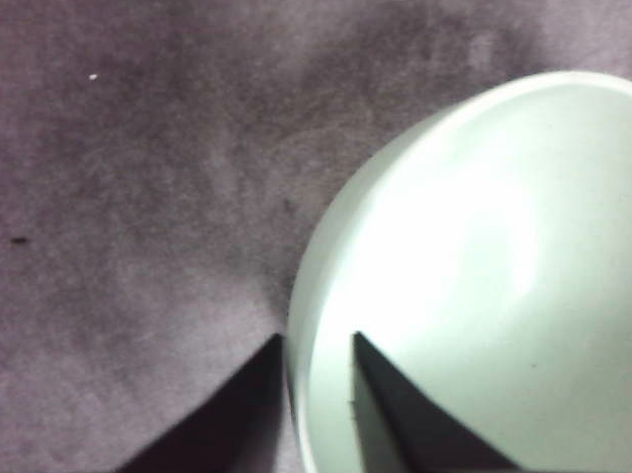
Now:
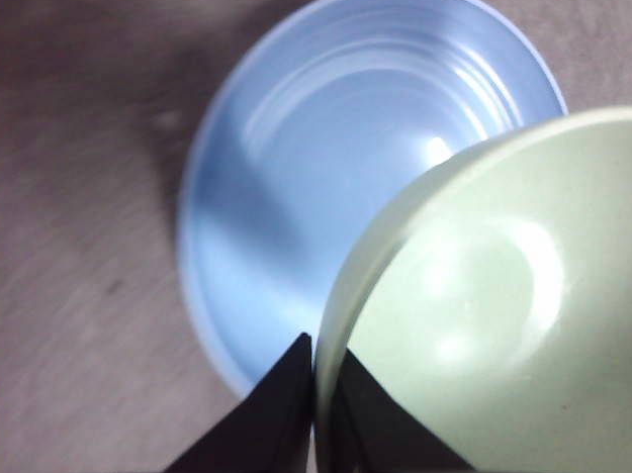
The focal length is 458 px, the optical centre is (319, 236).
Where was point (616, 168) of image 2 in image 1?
out of view
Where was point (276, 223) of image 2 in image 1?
out of view
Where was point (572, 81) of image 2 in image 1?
out of view
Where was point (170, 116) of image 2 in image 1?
out of view
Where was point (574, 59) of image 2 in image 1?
out of view
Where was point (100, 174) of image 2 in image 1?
out of view
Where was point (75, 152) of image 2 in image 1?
out of view
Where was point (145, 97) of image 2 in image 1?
out of view
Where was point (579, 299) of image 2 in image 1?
out of view
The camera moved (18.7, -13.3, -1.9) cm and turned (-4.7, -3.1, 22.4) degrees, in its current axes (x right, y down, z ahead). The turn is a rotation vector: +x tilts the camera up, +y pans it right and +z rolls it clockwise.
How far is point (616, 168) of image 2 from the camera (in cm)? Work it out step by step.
Match in image 1: out of view, so can't triangulate
Depth by eye ≈ 13.3 cm
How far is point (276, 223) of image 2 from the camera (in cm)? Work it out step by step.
Match in image 1: out of view, so can't triangulate
Depth by eye ≈ 20.5 cm
